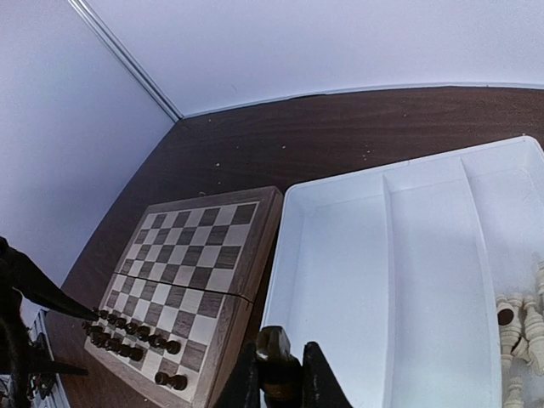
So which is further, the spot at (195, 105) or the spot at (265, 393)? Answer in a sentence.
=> The spot at (195, 105) is further away.
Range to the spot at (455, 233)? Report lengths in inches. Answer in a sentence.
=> That's 8.9 in.
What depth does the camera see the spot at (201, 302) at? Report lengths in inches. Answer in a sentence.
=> The camera is 11.8 in from the spot at (201, 302).
